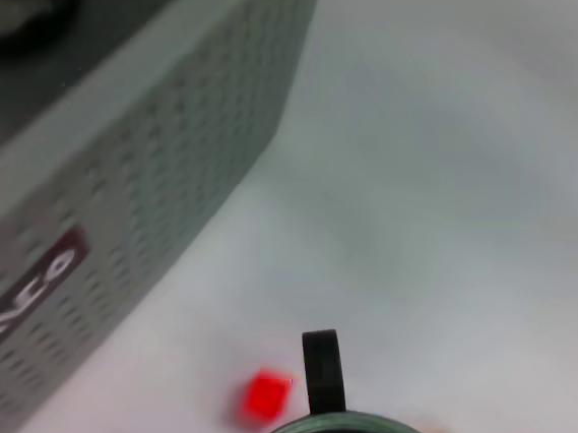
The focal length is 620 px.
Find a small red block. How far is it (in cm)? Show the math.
Position in the image: (267, 393)
Edge pixels: (258, 423), (274, 373)
Apparent size = sqrt((274 - 258)^2 + (423 - 373)^2) = 52 px
Real size: about 2.2 cm
Depth = focal length * real size / apparent size = 620 * 2.2 / 52 = 26.2 cm
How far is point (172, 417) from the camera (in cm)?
25.6
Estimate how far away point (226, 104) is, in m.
0.21
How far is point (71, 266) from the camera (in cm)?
18.2
